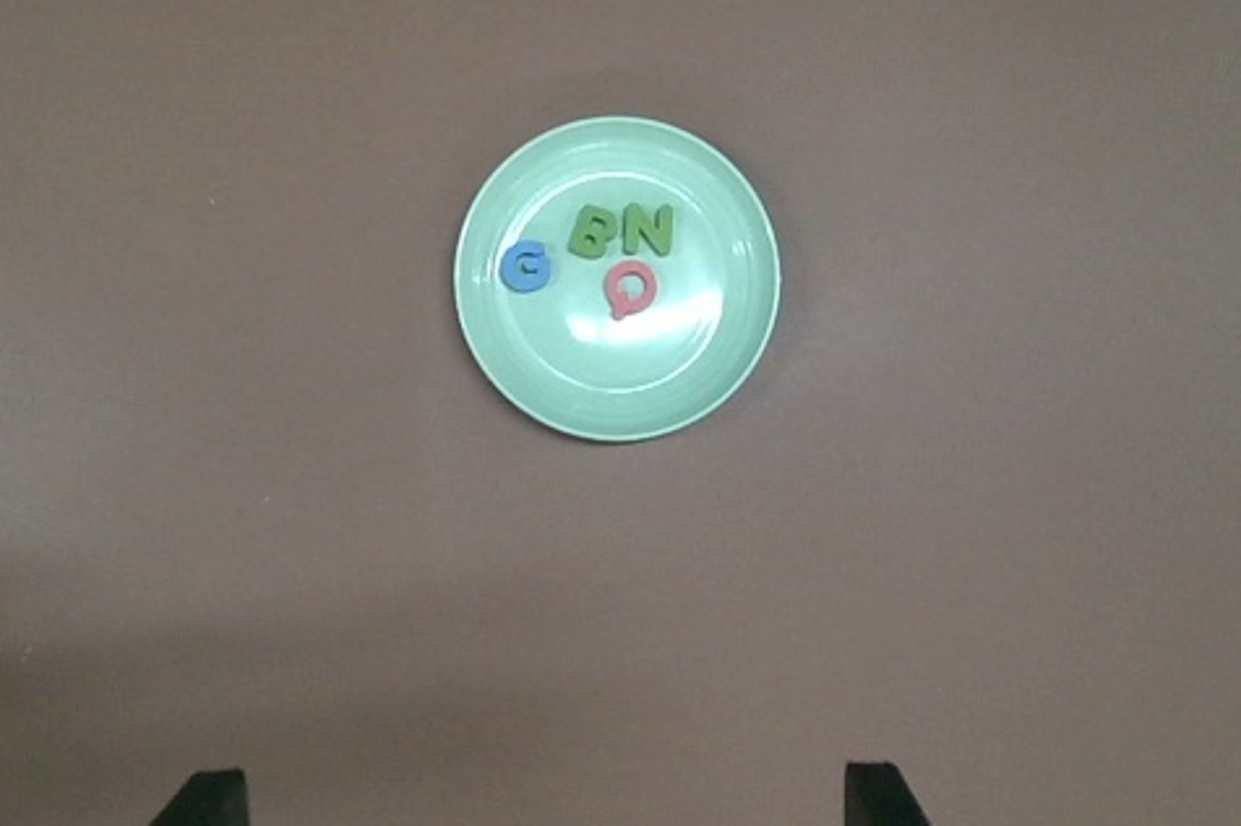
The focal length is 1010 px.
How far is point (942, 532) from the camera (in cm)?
63.7
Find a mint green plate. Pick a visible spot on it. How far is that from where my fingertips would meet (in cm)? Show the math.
Where the fingertips would meet: pixel (547, 783), depth ≈ 16.4 cm
Mint green plate: pixel (616, 248), depth ≈ 63.3 cm
Ahead = object depth - fingertip depth = 63.3 - 16.4 = 46.9 cm
Right of the fingertips ≈ 1.3 cm
Down from the fingertips ≈ -16.4 cm
Total distance = √(ahead² + right² + down²) = √(46.9² + 1.3² + (-16.4)²) = 49.7 cm
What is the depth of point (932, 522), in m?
0.64
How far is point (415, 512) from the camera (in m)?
0.63
